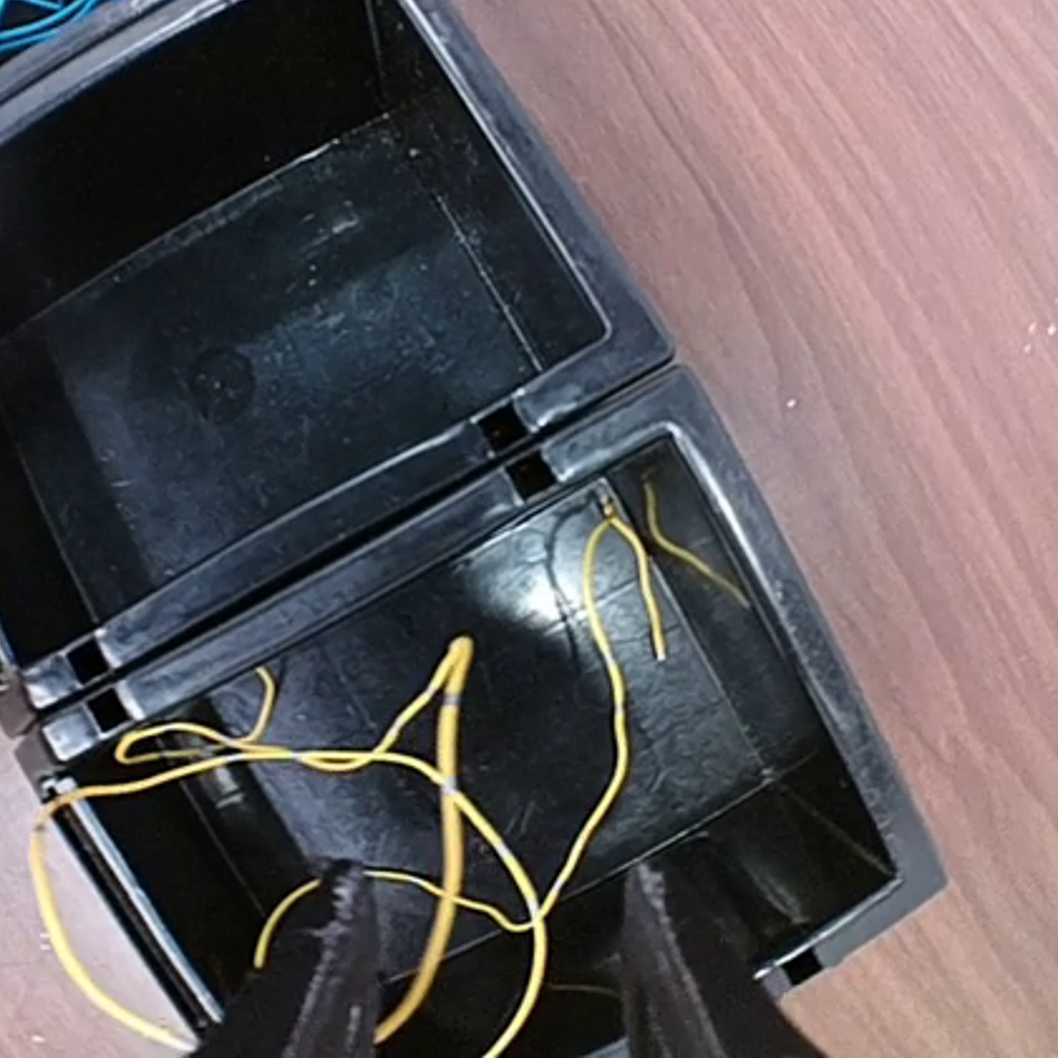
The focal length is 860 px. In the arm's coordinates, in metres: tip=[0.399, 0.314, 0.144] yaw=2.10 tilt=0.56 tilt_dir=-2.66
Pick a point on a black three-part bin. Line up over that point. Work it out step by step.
Black three-part bin: pixel (855, 706)
Going straight down, the gripper lands at: (485, 728)
Gap right in the picture ≈ 0.068 m
Gap up in the picture ≈ 0.013 m
Picture right, in the arm's axes = (cos(yaw), sin(yaw)) = (cos(2.10), sin(2.10)) = (-0.505, 0.863)
Picture up, in the arm's axes = (-sin(yaw), cos(yaw)) = (-0.863, -0.505)
Move = gap right × picture right + gap up × picture up = 0.068 × (-0.505, 0.863) + 0.013 × (-0.863, -0.505) = (-0.046, 0.052) m
New position = tip + move = (0.399, 0.314) + (-0.046, 0.052) = (0.353, 0.366) m
Distance to move = √((-0.046)² + 0.052²) = 0.069 m
Already lined up (within 0.02 m)? 0.069 ≥ 0.02, so no
